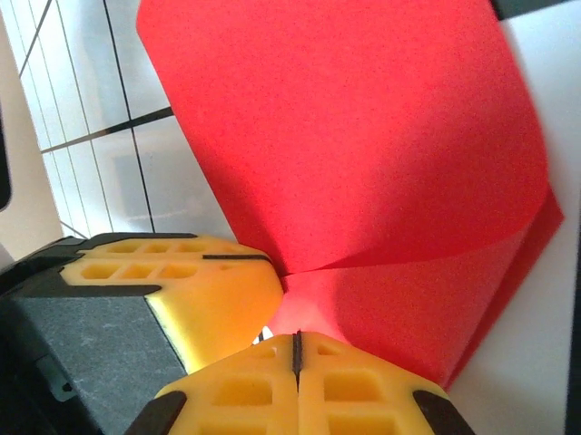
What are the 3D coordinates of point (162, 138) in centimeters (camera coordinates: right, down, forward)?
(-6.0, -3.9, 16.8)

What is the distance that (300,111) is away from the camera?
9.4 cm

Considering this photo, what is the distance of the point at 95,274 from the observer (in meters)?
0.11

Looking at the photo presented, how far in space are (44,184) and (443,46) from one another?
1.992ft

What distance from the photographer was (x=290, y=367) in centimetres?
7.1

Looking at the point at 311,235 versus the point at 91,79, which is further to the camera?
the point at 91,79

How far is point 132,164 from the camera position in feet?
0.69

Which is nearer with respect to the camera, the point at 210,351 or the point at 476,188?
the point at 476,188

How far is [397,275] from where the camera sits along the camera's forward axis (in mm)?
83

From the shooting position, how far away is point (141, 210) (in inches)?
8.63

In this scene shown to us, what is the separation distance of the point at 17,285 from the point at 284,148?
0.09m

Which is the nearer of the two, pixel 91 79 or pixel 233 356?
pixel 233 356

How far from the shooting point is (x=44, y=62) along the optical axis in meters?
0.33

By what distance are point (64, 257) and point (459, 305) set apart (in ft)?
0.39

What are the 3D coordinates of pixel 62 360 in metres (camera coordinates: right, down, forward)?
(-0.062, 0.038, 0.097)

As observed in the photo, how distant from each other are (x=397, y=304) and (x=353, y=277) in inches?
0.52

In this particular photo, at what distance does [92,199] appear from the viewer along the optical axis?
1.052ft
